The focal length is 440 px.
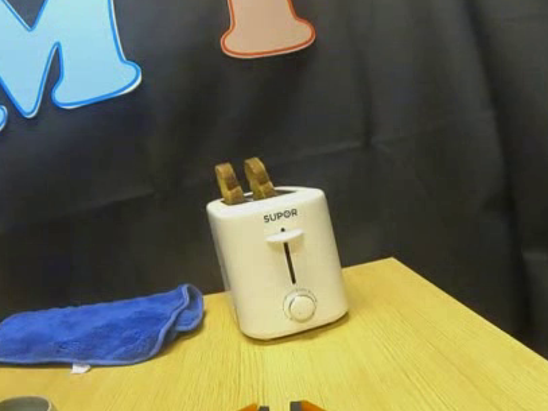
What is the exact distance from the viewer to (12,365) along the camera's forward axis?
44.3 centimetres

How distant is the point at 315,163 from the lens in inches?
28.02

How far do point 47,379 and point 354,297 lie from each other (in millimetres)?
397

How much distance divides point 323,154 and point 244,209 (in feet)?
1.03

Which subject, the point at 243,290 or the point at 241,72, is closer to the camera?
the point at 243,290

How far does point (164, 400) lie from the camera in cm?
33.6

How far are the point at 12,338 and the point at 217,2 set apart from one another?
67.7 cm

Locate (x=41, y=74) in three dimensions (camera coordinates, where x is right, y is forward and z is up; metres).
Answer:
(-0.389, 0.617, 0.254)

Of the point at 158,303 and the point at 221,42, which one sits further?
the point at 221,42

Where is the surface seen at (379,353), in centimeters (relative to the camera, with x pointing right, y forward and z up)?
(9.5, 35.7, -15.0)

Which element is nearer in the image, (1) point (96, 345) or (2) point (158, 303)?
(1) point (96, 345)

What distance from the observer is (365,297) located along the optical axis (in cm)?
52.5

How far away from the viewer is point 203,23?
65.8 cm

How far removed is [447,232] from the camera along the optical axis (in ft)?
2.12

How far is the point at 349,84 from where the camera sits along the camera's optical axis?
709mm

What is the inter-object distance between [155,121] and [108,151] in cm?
9.3

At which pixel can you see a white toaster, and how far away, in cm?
(280, 259), 43.6 cm

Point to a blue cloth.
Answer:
[96,329]

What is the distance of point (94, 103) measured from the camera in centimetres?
63.6
